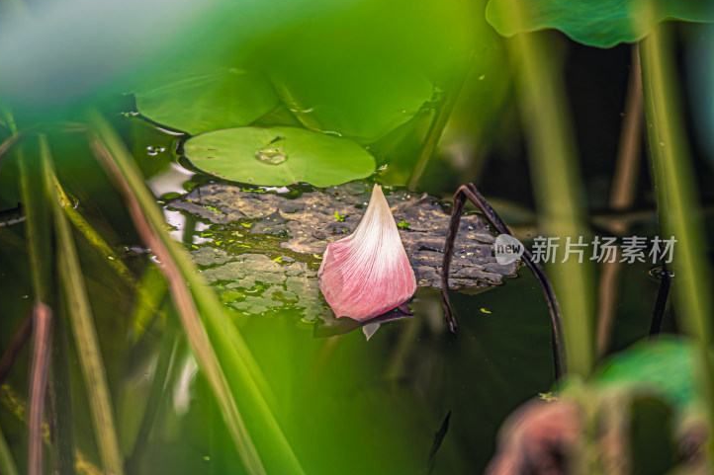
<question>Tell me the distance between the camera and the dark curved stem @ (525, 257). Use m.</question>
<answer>0.331 meters</answer>
